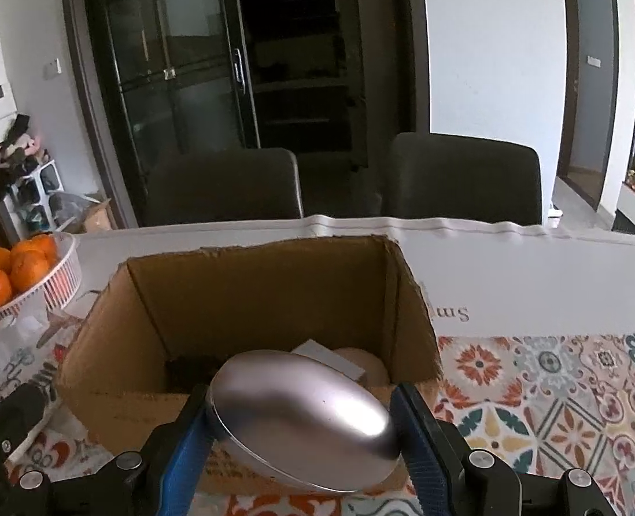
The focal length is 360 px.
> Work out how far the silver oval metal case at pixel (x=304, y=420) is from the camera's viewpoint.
84mm
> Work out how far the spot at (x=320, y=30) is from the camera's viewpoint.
1435mm
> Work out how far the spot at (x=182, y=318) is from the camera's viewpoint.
314mm
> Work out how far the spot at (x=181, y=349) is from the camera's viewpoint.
337mm
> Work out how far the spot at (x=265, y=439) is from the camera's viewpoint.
83mm
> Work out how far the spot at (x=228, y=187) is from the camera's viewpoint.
710mm
